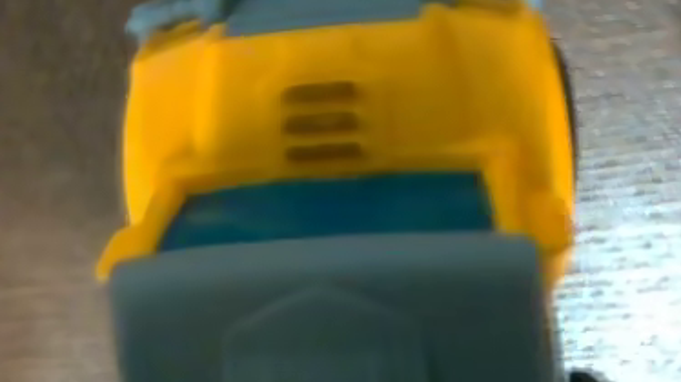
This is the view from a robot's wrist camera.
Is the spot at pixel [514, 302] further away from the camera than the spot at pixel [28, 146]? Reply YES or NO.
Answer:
NO
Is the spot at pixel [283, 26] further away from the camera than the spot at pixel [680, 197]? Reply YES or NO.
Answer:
NO
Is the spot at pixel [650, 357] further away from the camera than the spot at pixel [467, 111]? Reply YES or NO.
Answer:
YES
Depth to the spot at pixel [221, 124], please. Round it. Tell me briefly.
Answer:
7 cm from the camera.
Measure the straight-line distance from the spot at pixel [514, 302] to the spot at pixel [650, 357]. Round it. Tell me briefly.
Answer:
I get 8 cm.
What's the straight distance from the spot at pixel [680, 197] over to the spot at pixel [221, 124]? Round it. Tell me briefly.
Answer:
Roughly 9 cm.
